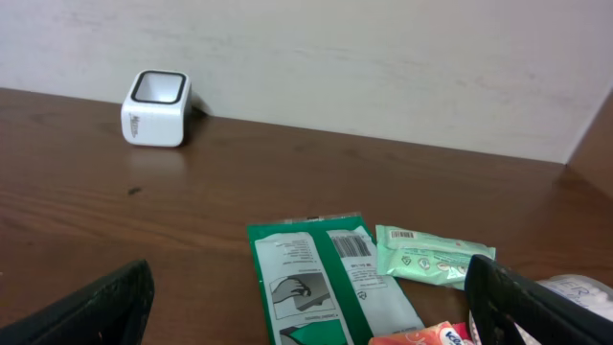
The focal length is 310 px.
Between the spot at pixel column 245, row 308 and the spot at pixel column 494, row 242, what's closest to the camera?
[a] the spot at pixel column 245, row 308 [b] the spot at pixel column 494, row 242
a

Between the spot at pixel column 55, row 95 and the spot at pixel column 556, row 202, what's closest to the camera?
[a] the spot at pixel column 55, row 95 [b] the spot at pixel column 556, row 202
b

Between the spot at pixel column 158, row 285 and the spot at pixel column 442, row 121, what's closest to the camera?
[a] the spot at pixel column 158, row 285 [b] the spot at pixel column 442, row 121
a

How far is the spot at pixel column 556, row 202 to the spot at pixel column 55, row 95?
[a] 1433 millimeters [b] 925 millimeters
b

